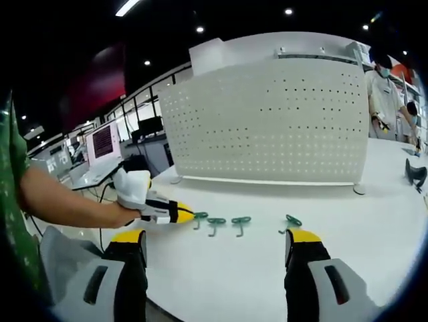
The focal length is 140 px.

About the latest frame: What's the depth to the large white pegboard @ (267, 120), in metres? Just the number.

0.358

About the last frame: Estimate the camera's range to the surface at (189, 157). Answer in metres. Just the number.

0.532

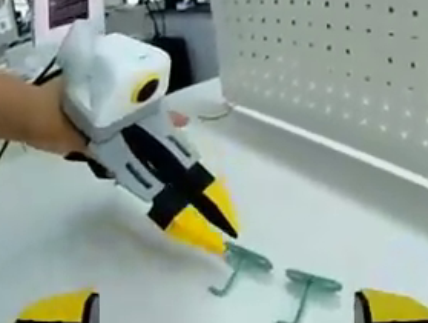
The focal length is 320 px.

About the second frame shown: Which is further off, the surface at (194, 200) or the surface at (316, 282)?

surface at (194, 200)

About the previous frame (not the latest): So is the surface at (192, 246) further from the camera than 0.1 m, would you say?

yep

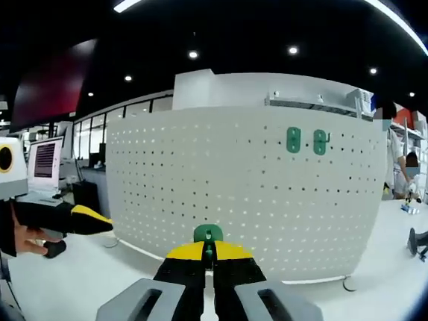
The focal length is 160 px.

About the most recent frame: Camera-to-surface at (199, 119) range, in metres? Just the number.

0.293

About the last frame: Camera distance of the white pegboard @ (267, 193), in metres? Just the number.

0.264

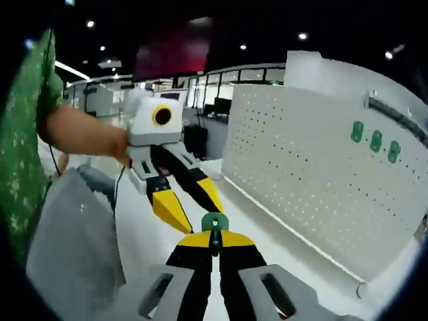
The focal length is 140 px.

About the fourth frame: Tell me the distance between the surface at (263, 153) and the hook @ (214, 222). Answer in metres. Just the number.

0.324

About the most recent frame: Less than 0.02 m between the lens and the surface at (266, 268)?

nope

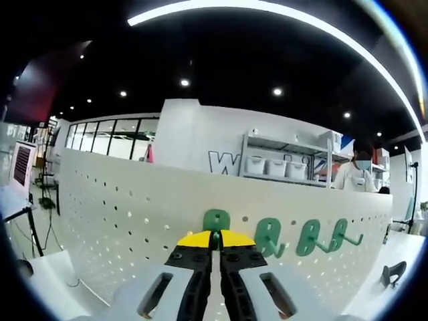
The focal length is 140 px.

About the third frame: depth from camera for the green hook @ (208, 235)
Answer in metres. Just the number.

0.121

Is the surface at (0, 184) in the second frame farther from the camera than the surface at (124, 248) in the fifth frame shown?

yep

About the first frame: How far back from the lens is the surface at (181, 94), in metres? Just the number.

0.433

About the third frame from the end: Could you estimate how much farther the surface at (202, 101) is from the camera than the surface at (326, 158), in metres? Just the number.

2.343

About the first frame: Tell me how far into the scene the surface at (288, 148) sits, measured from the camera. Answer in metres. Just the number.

0.364

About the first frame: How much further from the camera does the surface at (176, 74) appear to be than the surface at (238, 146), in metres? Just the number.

2.878

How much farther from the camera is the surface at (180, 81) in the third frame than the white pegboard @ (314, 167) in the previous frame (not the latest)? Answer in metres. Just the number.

2.388

